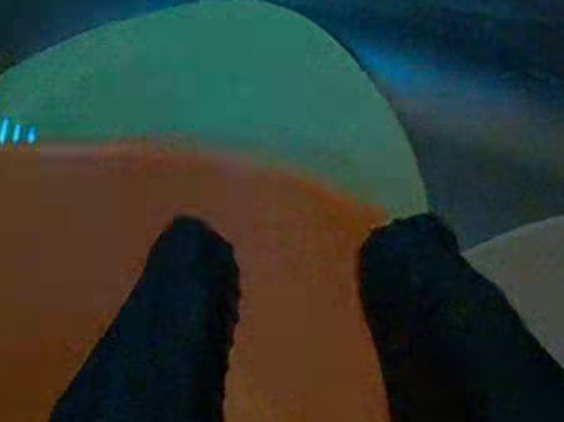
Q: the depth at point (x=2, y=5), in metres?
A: 0.323 metres
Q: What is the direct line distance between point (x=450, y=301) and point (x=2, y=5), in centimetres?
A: 31.4 centimetres
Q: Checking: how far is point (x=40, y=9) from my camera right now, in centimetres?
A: 33.7 centimetres
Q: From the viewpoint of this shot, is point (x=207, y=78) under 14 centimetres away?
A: no
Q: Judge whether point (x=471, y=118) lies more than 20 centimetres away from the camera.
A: yes
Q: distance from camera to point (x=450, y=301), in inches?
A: 3.0 inches
